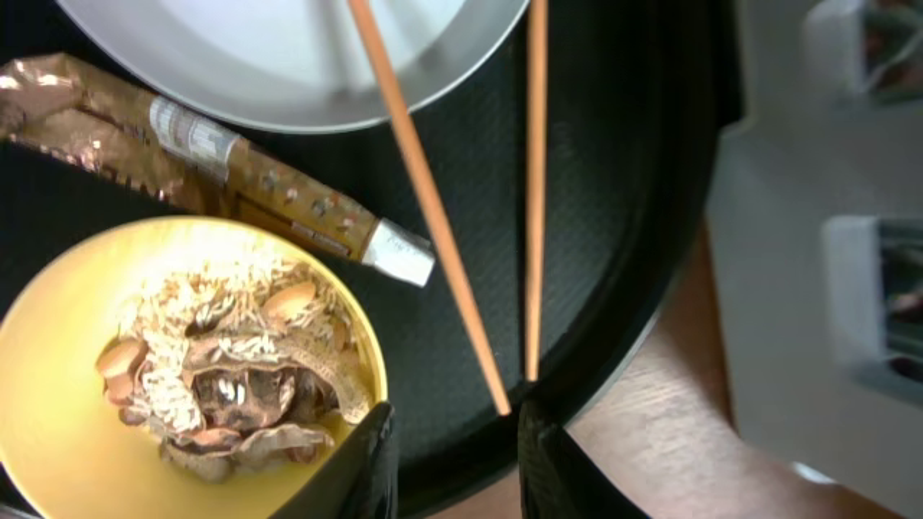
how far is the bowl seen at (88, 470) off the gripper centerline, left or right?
13.4 cm to the left
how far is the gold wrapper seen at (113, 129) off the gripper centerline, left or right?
13.0 cm to the left
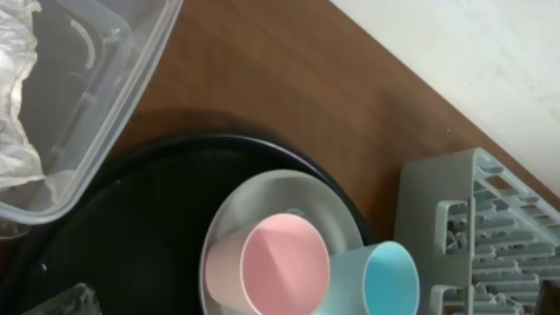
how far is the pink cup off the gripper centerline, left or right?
3.9 cm to the left
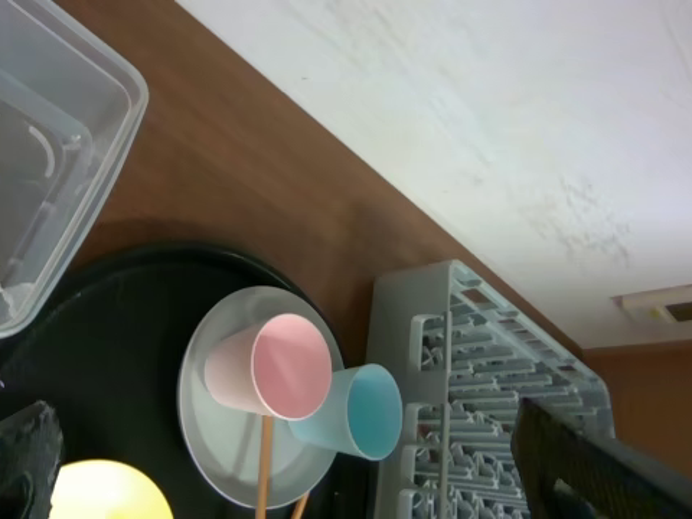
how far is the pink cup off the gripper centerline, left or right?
1.5 cm to the left
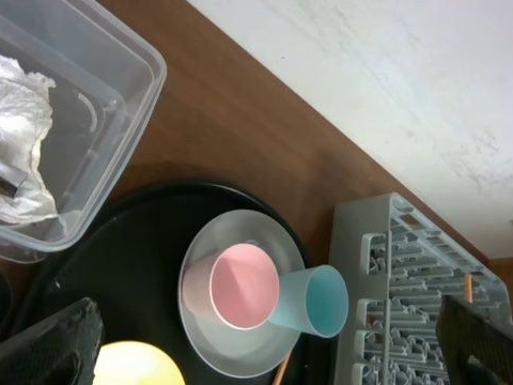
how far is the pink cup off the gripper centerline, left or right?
3.9 cm to the left
